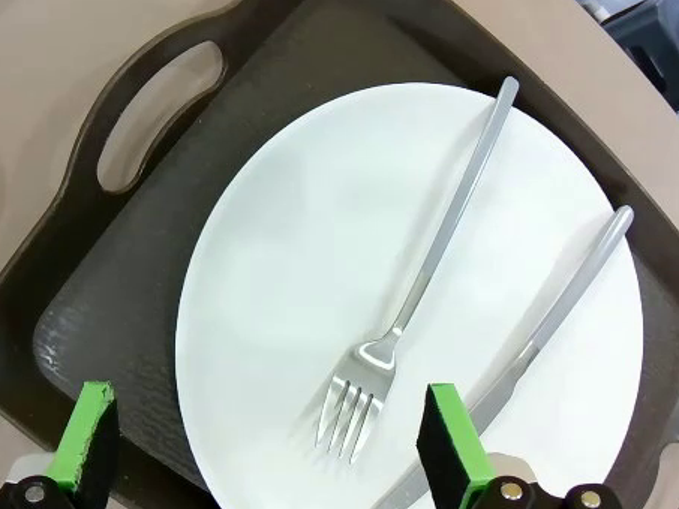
Question: Can you tell if the surface at 597,154 is closer to the camera than the surface at 128,14? (Y/N)
Answer: N

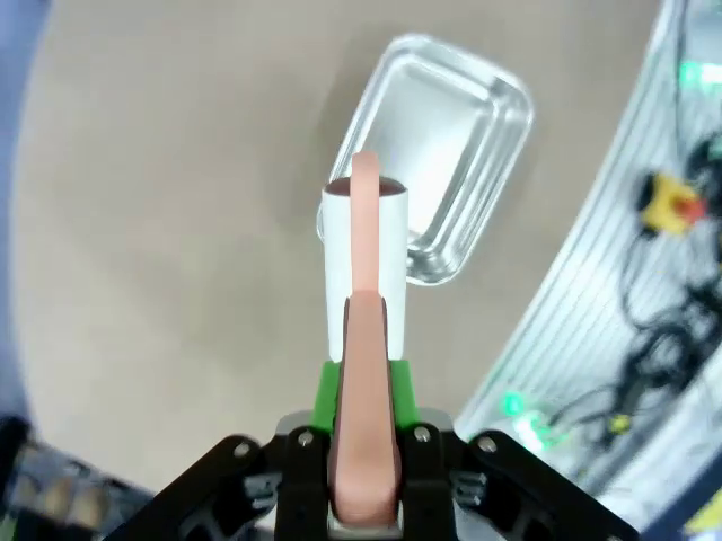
Question: Can you tell if the surface at 644,426 is closer to the camera than the surface at 103,160? (Y/N)
Answer: N

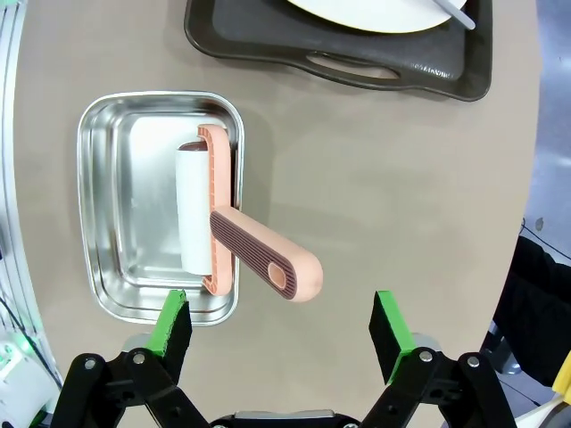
Question: Can you tell if the surface at 219,119 is closer to the camera than the surface at 92,145? (Y/N)
Answer: N

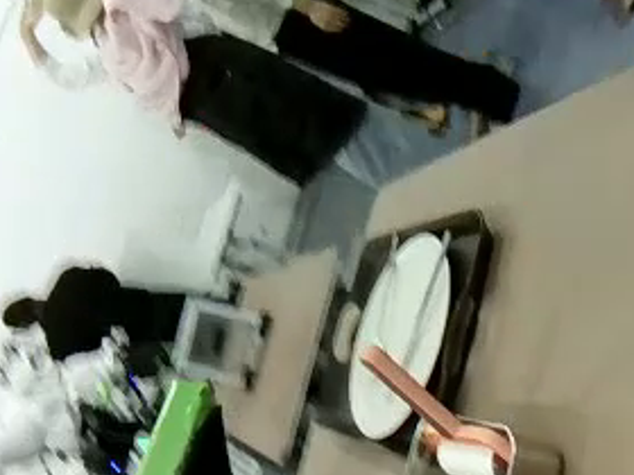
Question: Can you tell if the surface at 453,469 is closer to the camera than the surface at 62,152? (Y/N)
Answer: Y

